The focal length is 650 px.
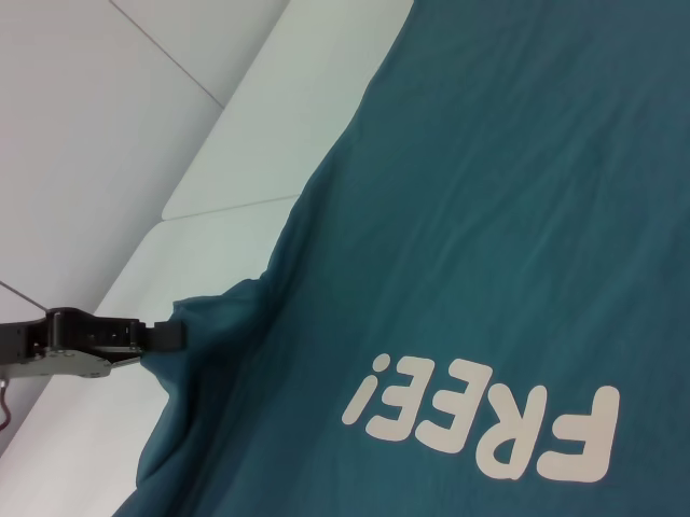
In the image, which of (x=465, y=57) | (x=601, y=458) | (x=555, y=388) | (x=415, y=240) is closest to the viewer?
(x=601, y=458)

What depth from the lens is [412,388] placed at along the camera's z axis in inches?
15.52

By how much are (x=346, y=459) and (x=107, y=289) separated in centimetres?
60.1

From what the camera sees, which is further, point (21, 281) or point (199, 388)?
point (21, 281)

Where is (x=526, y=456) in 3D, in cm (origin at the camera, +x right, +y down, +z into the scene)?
(8.5, 9.5, 31.9)

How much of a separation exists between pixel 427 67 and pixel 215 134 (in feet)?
1.36

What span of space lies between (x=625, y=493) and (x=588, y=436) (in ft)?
0.10

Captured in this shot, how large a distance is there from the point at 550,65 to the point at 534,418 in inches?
11.14

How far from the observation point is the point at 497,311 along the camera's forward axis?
384 millimetres

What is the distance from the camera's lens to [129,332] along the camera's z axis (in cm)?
42.9

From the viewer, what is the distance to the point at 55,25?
0.85m

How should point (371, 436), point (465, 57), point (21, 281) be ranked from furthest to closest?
point (21, 281), point (465, 57), point (371, 436)

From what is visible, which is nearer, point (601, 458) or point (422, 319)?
point (601, 458)

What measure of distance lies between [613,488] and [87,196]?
77.6 cm

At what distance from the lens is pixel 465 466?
1.110ft

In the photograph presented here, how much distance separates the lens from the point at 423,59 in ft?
2.08

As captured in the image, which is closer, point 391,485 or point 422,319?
point 391,485

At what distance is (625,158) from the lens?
386 millimetres

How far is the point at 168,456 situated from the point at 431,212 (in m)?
0.26

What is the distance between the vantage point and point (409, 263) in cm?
46.5

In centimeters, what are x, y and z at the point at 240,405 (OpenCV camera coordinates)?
(-8.4, 11.0, 49.6)

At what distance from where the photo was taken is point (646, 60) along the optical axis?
42.4cm

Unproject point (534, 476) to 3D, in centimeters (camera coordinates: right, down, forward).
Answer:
(8.6, 10.2, 31.0)
